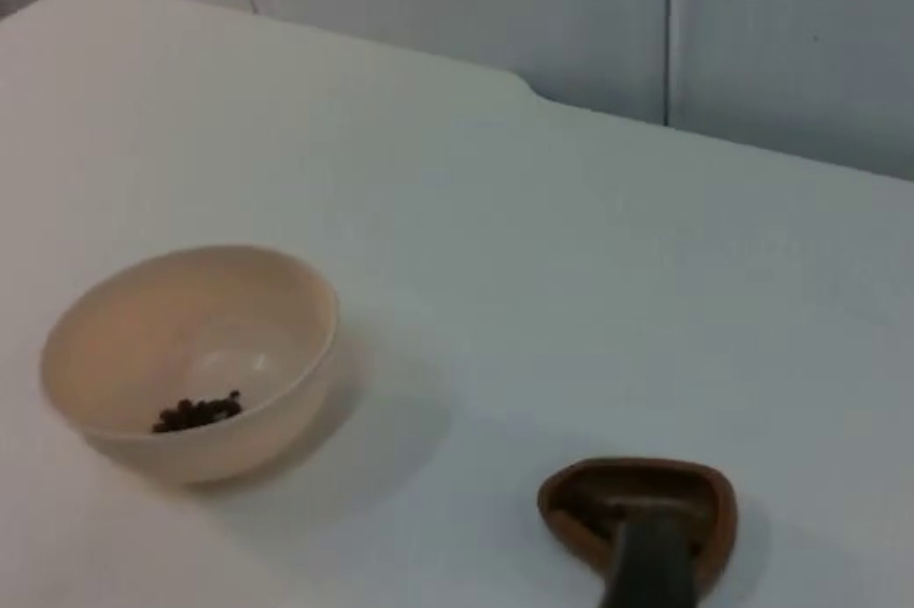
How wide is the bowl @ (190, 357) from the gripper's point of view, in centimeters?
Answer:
It measures about 14.1 centimeters.
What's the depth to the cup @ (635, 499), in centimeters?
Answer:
Approximately 52.2 centimeters.
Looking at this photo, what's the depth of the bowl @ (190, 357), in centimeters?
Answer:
60.5 centimeters or so.
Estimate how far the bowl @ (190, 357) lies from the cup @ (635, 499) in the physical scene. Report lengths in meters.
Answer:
The distance is about 0.266 meters.
